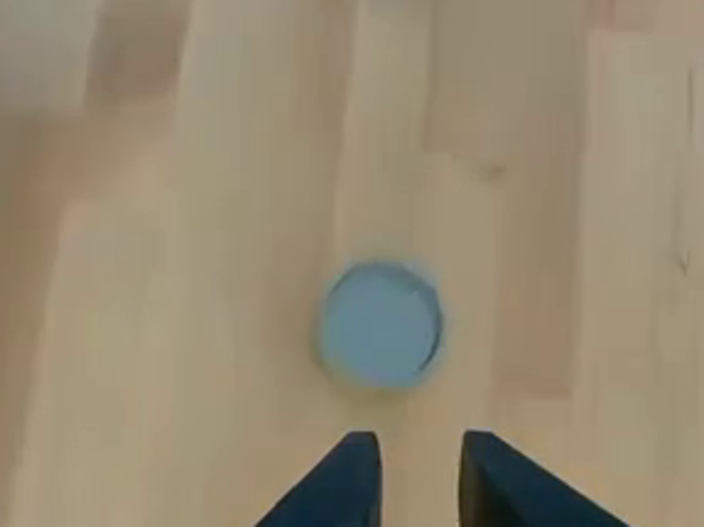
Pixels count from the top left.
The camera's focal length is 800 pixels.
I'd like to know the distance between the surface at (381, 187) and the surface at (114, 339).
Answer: It's about 166 mm.
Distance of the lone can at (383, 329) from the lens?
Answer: The camera is 399 mm from the lone can at (383, 329).
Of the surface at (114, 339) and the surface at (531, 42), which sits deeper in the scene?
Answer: It's the surface at (531, 42).
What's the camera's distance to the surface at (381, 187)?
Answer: The surface at (381, 187) sits about 448 mm away.
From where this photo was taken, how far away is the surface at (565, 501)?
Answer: Estimated at 81 mm.
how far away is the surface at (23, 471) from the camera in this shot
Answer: It's roughly 379 mm from the lens.
